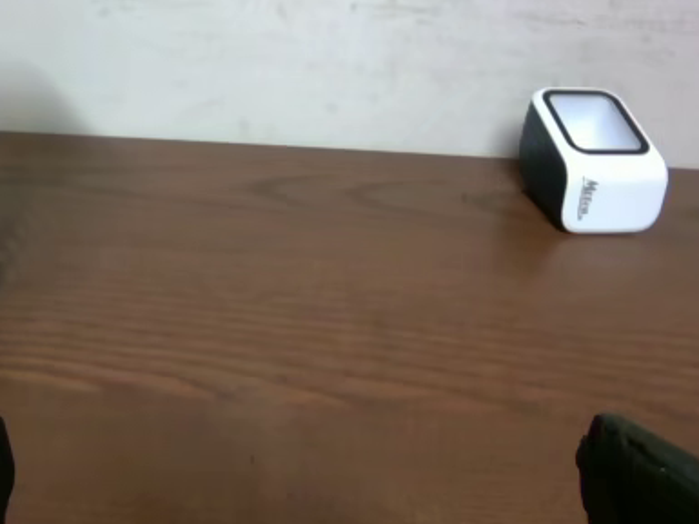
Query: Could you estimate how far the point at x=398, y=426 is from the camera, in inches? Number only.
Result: 12.5
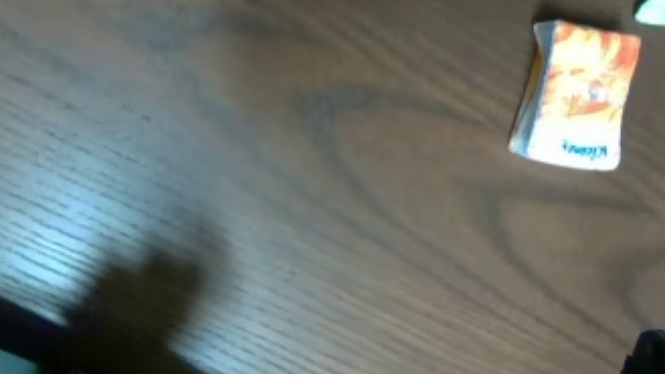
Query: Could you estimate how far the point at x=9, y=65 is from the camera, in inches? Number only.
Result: 12.3
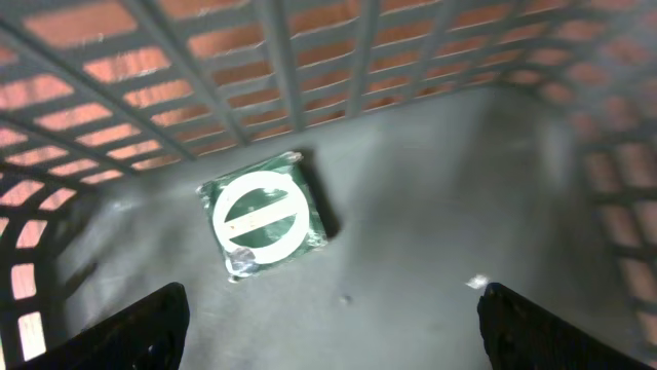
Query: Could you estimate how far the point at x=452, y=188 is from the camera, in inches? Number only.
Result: 9.2
